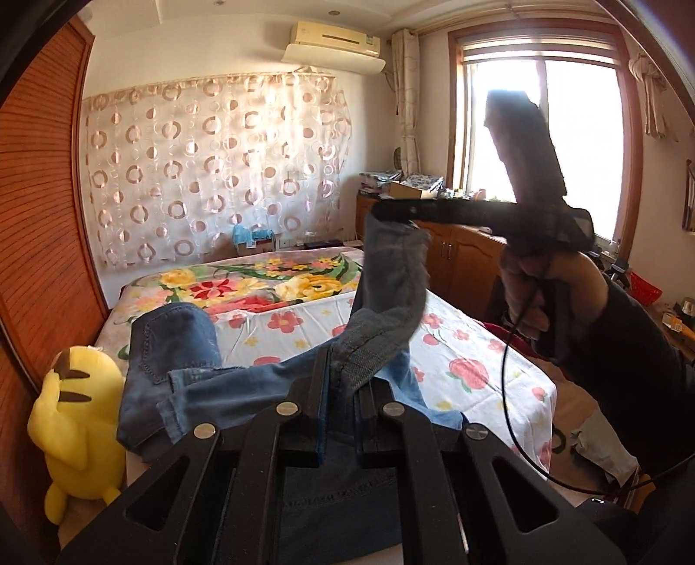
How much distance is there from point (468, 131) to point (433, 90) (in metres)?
0.462

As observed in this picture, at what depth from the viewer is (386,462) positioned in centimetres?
6.7

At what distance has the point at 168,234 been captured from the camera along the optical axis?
5.388ft

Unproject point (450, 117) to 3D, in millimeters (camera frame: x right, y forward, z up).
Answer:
(827, 1612, 1331)

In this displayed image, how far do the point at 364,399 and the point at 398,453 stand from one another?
0.025m

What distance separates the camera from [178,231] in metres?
1.679

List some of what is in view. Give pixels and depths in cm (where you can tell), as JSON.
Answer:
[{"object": "flower-printed bed", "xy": [478, 347], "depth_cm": 44.2}, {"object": "faded blue denim pants", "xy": [182, 370]}]

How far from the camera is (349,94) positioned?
1.793 metres

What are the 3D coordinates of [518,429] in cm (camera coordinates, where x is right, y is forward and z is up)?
(25.3, 28.7, -19.5)

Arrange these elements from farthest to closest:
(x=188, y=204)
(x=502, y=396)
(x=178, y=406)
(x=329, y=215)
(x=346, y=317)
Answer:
(x=329, y=215), (x=188, y=204), (x=346, y=317), (x=502, y=396), (x=178, y=406)

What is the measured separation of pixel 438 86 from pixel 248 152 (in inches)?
62.23

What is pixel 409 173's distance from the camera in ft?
6.562

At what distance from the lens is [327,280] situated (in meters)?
1.241

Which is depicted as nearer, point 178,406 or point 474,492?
point 474,492

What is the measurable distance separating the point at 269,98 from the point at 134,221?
132.6cm

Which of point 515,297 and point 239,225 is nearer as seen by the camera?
point 515,297

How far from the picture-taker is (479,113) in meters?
1.486

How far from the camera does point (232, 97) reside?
1422 mm
